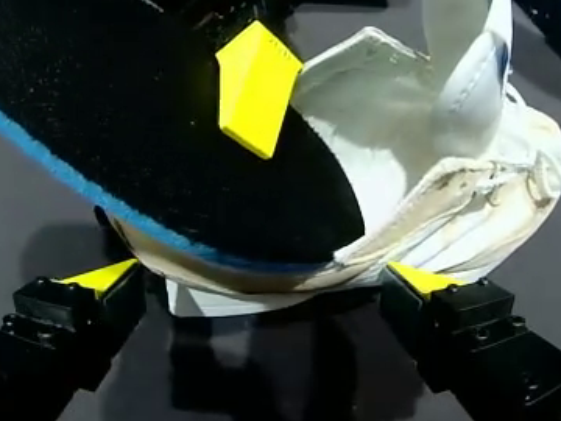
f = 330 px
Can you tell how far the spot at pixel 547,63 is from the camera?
Roughly 28 centimetres
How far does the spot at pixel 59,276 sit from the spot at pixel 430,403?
Roughly 24 centimetres
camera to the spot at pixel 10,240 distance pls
Roughly 19 centimetres
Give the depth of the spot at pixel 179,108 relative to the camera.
Roughly 8 centimetres
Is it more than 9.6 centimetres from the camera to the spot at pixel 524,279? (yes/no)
Yes
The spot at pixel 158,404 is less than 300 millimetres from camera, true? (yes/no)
Yes
